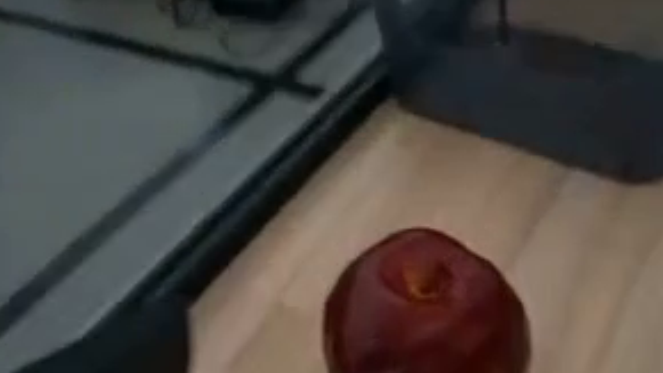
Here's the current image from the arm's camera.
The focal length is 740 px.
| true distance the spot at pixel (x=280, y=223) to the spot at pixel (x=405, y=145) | 9.1 cm. |
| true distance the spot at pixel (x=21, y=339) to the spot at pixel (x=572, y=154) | 136.5 cm. |
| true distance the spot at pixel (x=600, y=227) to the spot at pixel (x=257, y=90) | 176.6 cm. |
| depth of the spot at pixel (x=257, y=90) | 207.1 cm. |
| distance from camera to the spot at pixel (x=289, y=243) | 38.7 cm. |
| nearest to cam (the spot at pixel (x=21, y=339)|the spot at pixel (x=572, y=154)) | The spot at pixel (x=572, y=154). |
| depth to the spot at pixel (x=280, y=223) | 40.1 cm. |
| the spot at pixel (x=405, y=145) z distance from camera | 43.6 cm. |
